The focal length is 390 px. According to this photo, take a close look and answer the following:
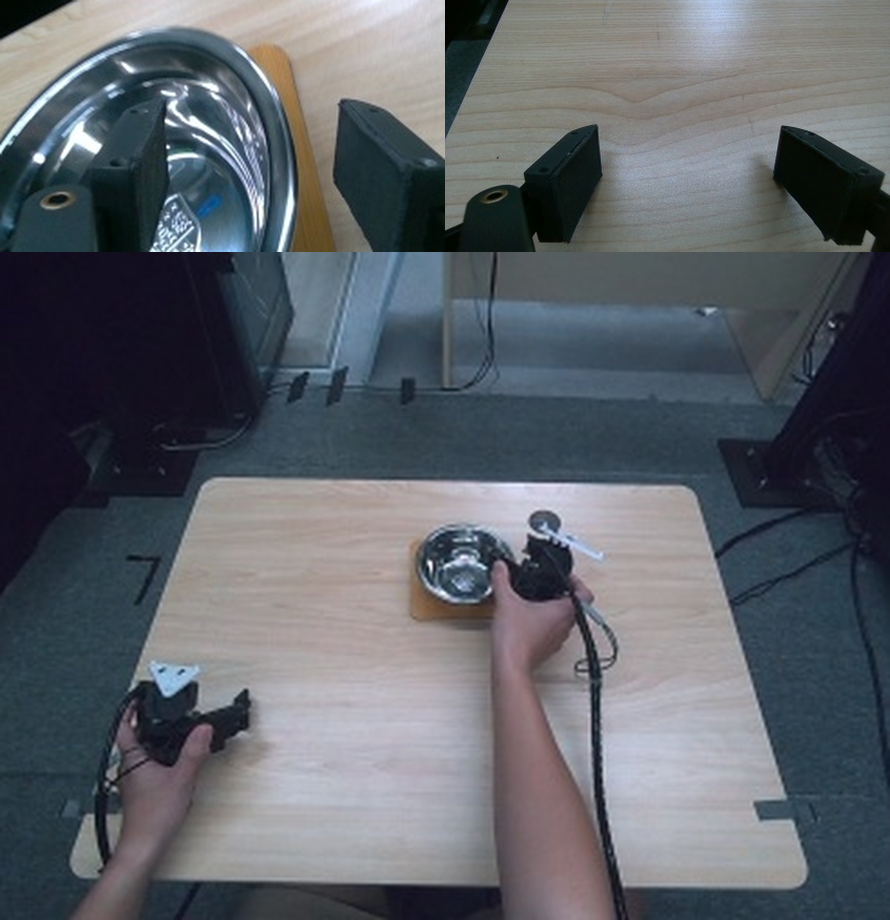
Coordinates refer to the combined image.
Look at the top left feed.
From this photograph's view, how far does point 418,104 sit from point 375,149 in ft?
0.24

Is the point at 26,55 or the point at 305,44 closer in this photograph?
the point at 305,44

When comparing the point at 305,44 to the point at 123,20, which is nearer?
the point at 305,44

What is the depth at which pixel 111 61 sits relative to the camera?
15.9 cm

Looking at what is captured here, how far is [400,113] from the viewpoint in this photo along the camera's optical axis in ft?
0.47

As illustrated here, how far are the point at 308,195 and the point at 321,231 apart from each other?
0.044 ft

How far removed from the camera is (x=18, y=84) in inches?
11.36

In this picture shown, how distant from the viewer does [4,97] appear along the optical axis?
289 mm

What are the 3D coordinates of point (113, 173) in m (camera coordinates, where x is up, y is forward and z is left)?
(-0.009, 0.072, 0.020)

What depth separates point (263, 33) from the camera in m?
0.19

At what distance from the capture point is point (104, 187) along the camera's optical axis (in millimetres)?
73

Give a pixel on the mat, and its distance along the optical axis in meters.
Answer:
[308, 250], 0.133 meters

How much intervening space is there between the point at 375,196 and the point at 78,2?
287mm

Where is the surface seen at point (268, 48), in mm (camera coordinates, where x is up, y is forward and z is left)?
(36, 182, -22)

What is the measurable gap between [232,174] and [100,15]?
181 millimetres

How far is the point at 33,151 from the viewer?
16.8cm

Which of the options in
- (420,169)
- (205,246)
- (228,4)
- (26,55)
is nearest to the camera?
(420,169)

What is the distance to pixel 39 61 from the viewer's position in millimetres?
291

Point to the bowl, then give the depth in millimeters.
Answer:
(109, 94), 169 millimeters
